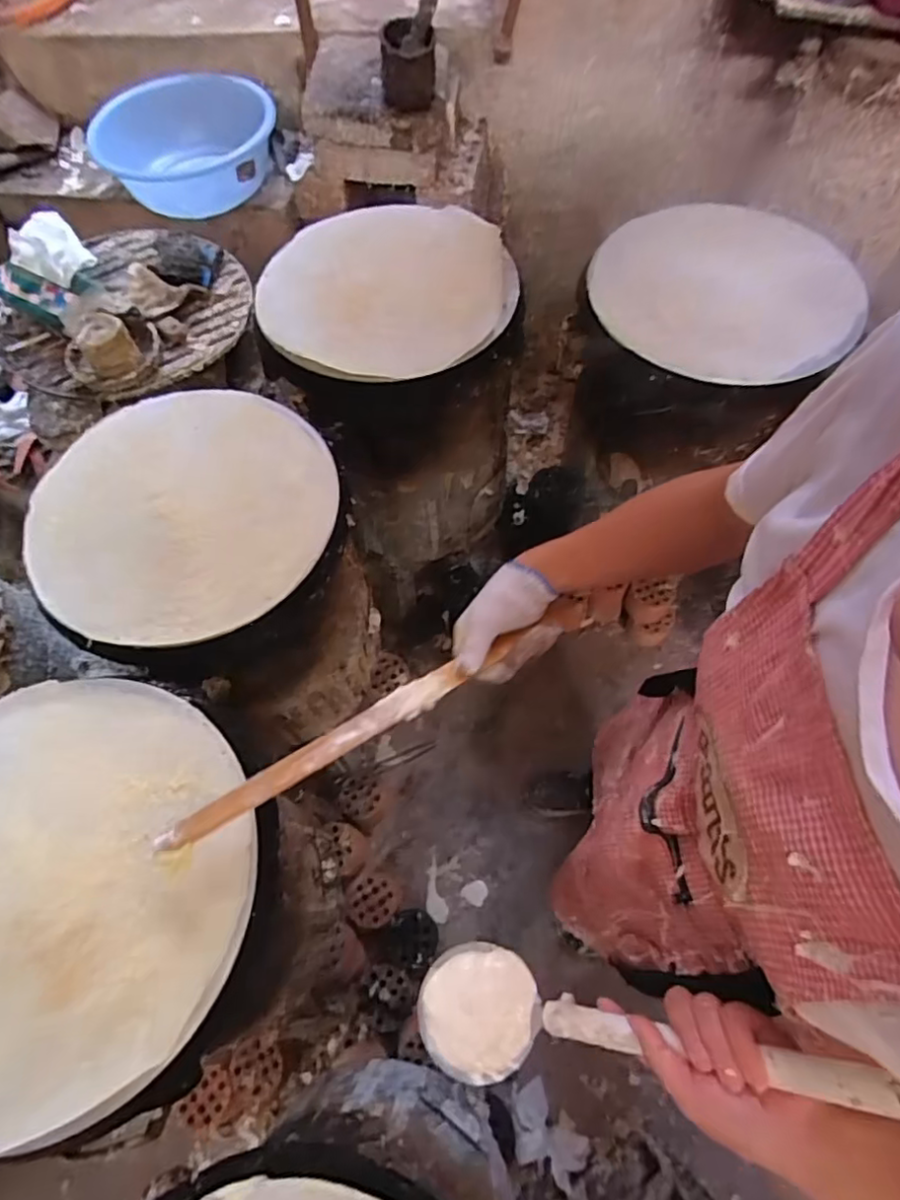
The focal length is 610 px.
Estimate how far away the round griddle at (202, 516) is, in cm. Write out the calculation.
Edges: (23, 533), (343, 533)
Actual size ≈ 40.0 cm
Size in the image = 343 - 23 = 320 px
Depth = focal length × actual size / size in the image = 610 × 40.0 / 320 = 76.2 cm
